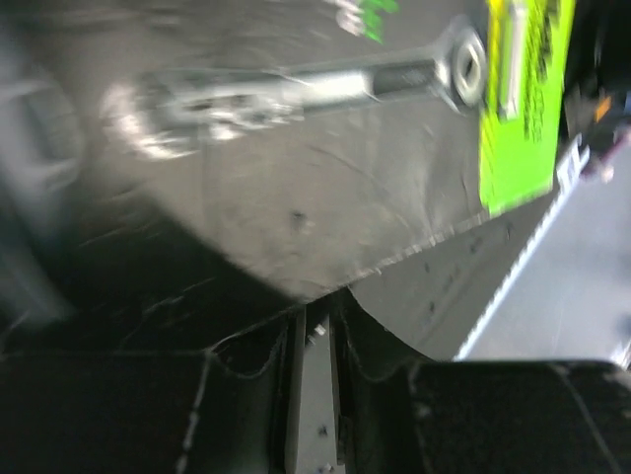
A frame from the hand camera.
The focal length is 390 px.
What depth does the camera see the spot at column 48, row 340 at (centimeters)?
approximately 7.2 centimetres
Is the spot at column 138, row 454 in excess of 5.8 centimetres from the lens? Yes or no?
no
Range to the spot at column 104, row 224 (centimeters)?
approximately 6.8 centimetres
Is it more than 20 centimetres from the camera to the spot at column 280, row 240? Yes or no?
no
Depth to the spot at column 306, row 239, please. [centimeters]
approximately 8.9 centimetres
